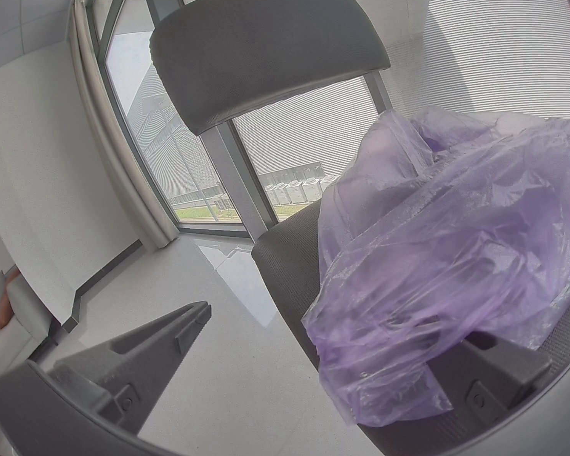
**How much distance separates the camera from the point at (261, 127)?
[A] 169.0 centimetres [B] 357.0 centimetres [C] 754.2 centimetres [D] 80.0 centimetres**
[D] 80.0 centimetres

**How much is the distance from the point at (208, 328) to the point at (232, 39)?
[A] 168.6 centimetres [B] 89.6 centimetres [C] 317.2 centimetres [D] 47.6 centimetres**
[B] 89.6 centimetres

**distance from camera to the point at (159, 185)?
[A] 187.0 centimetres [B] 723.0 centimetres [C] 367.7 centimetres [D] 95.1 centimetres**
[A] 187.0 centimetres

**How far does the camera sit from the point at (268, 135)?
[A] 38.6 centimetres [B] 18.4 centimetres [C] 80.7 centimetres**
[C] 80.7 centimetres

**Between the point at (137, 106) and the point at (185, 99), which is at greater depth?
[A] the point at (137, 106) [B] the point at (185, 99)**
[A] the point at (137, 106)

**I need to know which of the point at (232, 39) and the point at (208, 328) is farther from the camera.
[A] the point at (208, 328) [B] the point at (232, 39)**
[A] the point at (208, 328)

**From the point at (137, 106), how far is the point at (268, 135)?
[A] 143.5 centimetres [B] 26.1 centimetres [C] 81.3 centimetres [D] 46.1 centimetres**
[A] 143.5 centimetres

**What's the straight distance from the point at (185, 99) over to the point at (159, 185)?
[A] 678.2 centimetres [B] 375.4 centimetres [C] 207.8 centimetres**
[C] 207.8 centimetres

